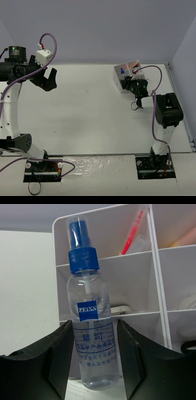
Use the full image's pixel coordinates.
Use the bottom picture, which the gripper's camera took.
(1) What's the distance from the claw tips to the blue cap @ (83,259) in cm?
Solution: Roughly 6.0 cm
(2) Figure out whether the white plastic organiser box @ (157,273) lies left or right of the hand.
Solution: Right
(3) please estimate depth for the white plastic organiser box @ (157,273)
Answer in cm.
Solution: Roughly 13.9 cm
